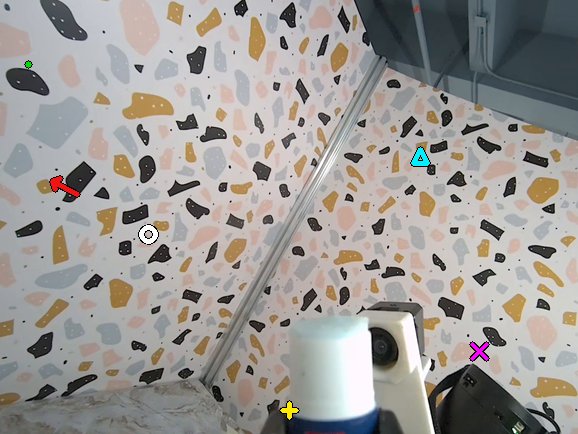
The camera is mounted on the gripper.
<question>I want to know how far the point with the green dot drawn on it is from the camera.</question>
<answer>45.2 centimetres</answer>
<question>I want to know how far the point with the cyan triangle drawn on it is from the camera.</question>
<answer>80.5 centimetres</answer>
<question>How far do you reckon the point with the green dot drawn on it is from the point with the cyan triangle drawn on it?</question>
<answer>72.8 centimetres</answer>
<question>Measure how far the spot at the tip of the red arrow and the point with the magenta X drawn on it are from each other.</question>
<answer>78.7 centimetres</answer>
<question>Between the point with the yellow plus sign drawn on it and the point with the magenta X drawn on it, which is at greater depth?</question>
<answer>the point with the magenta X drawn on it</answer>
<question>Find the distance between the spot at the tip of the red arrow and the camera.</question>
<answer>51.0 centimetres</answer>
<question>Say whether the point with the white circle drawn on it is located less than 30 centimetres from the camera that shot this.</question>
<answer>no</answer>
